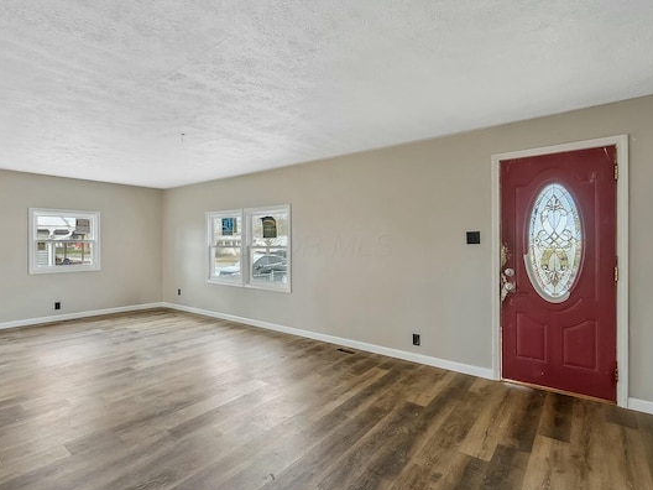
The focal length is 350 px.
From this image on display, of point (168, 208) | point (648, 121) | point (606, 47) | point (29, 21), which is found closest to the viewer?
point (29, 21)

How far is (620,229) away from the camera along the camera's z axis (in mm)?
2907

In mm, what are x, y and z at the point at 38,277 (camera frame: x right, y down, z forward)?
(-4734, 540, 5487)

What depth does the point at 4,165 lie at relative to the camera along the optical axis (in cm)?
477

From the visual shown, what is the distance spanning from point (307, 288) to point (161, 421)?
2.66 metres

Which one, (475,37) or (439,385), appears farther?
(439,385)

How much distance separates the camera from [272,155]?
174 inches

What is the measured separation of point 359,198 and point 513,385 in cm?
259

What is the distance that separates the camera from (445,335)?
3.76 meters

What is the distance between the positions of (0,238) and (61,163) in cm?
165

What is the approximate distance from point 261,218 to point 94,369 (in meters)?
3.05

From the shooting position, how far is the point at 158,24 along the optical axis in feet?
5.67

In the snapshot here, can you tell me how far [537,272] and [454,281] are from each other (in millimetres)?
746

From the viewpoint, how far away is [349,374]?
11.8 feet

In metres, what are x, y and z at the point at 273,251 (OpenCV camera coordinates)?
(-0.86, 0.11, 5.52)

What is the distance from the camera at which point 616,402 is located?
9.63 feet

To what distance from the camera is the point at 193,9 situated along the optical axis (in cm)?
163

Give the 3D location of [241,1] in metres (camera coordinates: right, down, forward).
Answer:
(-0.40, -1.12, 1.58)

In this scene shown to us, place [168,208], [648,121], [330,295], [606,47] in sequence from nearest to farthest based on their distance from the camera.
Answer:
[606,47]
[648,121]
[330,295]
[168,208]

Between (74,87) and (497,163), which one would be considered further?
(497,163)

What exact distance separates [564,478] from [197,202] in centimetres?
626

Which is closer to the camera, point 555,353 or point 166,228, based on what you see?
point 555,353

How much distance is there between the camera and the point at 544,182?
10.6 feet
